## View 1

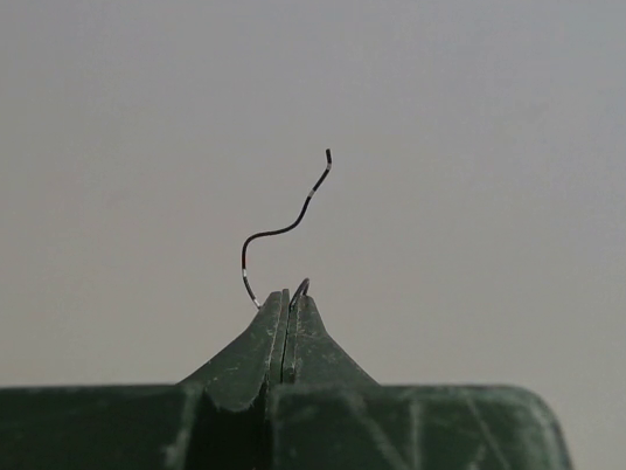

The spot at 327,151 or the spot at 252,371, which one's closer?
spot at 252,371
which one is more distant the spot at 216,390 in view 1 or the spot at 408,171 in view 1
spot at 408,171 in view 1
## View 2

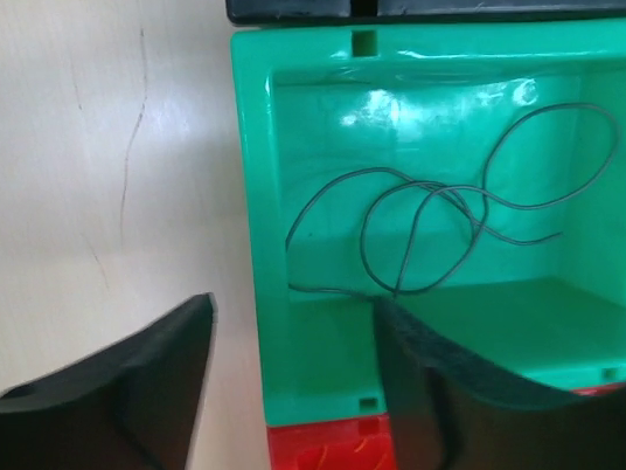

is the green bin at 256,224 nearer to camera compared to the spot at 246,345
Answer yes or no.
Yes
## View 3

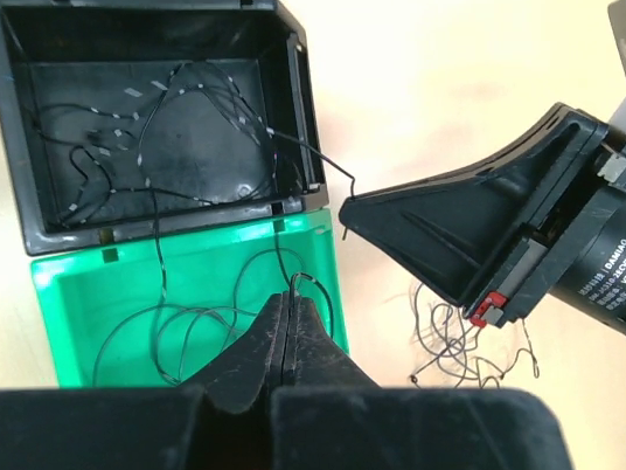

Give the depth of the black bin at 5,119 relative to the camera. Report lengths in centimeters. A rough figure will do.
20
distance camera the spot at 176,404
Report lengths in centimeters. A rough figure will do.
3
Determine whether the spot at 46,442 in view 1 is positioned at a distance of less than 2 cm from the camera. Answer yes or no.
No
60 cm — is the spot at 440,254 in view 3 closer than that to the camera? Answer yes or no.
Yes
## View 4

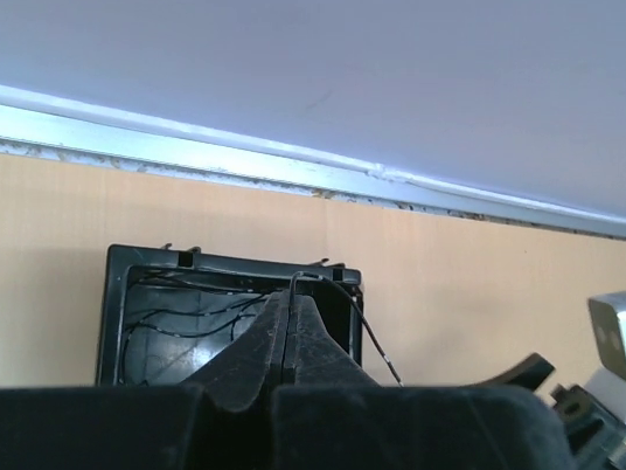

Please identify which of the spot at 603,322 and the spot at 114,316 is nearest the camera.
spot at 114,316
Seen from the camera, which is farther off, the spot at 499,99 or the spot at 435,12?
spot at 499,99
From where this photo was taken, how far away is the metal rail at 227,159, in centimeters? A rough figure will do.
34
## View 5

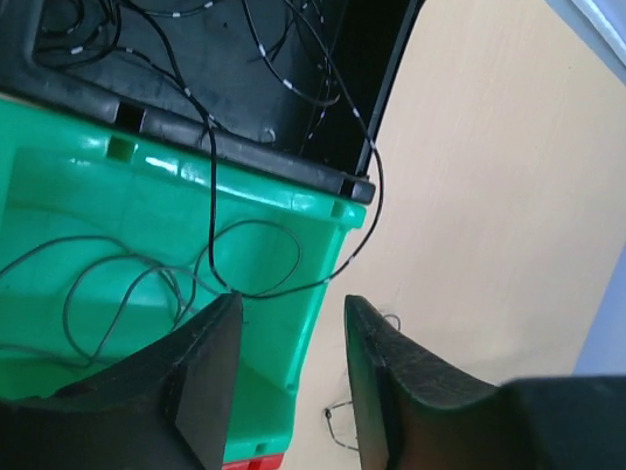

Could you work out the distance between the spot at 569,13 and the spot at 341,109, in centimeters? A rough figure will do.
31
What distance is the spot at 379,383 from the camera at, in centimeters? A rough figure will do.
8
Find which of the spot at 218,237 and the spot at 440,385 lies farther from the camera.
spot at 218,237
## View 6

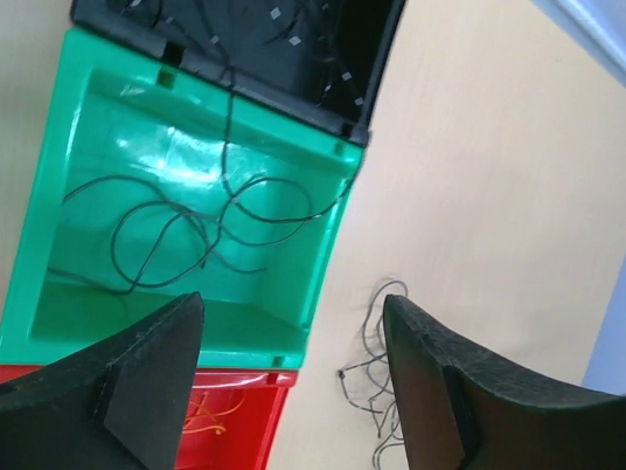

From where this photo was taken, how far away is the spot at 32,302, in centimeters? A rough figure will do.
16
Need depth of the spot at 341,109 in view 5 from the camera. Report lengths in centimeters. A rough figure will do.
24
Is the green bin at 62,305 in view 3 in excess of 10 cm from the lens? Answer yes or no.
Yes
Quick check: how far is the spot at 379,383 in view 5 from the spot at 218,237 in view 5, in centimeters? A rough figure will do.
18
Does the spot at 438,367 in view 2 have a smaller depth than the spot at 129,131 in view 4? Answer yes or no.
Yes
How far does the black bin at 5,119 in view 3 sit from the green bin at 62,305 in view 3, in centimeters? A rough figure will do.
9
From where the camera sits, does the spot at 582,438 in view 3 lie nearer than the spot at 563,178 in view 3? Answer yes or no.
No
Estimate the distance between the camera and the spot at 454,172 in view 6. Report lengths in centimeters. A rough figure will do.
41
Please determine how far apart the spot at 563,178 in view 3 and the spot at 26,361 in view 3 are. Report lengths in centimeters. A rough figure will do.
31
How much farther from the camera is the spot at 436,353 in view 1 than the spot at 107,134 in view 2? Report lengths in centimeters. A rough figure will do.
11
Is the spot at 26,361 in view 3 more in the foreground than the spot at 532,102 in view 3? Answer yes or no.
Yes
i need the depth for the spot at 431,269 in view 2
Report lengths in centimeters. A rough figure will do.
22
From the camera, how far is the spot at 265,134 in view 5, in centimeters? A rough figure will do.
24
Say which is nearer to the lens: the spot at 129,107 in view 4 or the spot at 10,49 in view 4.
spot at 10,49 in view 4
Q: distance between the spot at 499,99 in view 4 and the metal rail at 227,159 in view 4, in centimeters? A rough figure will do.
19
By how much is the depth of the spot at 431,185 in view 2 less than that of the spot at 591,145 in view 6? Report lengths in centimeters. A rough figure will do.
33
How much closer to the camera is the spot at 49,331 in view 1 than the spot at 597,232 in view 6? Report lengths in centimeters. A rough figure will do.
37
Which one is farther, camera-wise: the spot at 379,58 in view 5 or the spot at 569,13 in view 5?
spot at 569,13 in view 5
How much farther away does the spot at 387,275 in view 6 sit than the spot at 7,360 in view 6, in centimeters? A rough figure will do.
22
